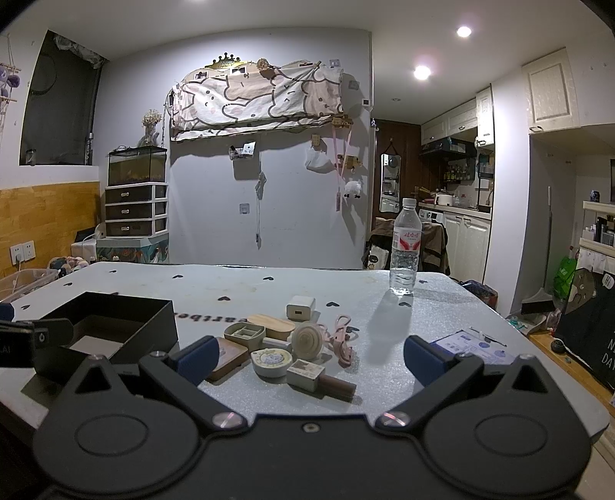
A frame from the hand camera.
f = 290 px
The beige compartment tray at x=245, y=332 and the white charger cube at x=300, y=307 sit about 12 cm from each other.
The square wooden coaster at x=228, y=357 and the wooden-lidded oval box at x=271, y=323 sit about 11 cm from each other.
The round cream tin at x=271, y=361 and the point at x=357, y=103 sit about 144 cm from each other.
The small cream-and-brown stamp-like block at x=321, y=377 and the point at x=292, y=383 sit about 4 cm from each other.
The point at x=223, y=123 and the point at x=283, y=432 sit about 159 cm from each other.
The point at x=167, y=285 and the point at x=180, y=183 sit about 103 cm from each other.
